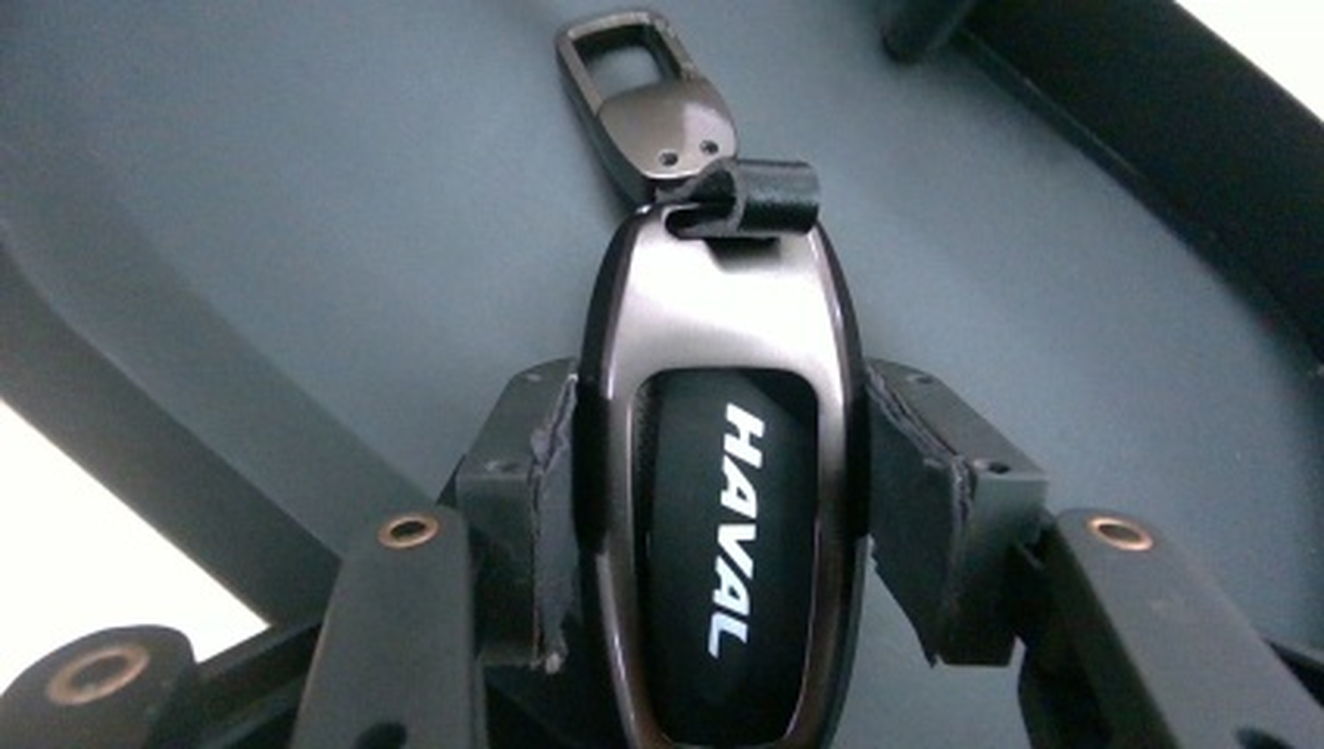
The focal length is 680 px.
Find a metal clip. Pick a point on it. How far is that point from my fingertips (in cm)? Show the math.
Where the fingertips would meet: at (714, 413), depth ~ 11.2 cm
Metal clip: at (660, 126), depth ~ 10.7 cm
Ahead = object depth - fingertip depth = 10.7 - 11.2 = -0.5 cm
Right of the fingertips ~ -0.9 cm
Down from the fingertips ~ -4.6 cm
Total distance = sqrt(ahead**2 + right**2 + down**2) = sqrt((-0.5)**2 + (-0.9)**2 + (-4.6)**2) = 4.7 cm
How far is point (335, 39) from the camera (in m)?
0.126
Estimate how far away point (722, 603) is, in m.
0.086
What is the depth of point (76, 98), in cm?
12.1
